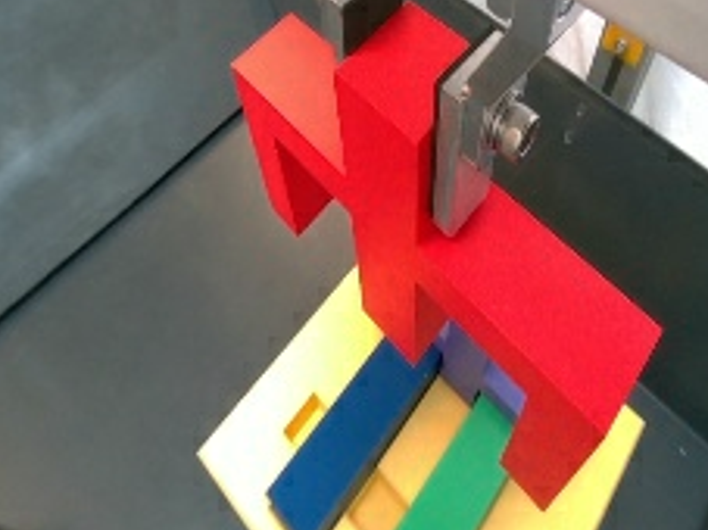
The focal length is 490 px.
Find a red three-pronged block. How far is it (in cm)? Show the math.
Location: (357, 132)
Edge pixels: (278, 23), (618, 406)
Size in pixels = sqrt((618 - 278)^2 + (406 - 23)^2) = 512 px
Physical size ≈ 16.0 cm
Distance from the camera = focal length * physical size / size in pixels = 490 * 16.0 / 512 = 15.3 cm
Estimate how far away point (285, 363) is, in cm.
36.9
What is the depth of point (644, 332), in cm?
13.6
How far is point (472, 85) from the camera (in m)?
0.111
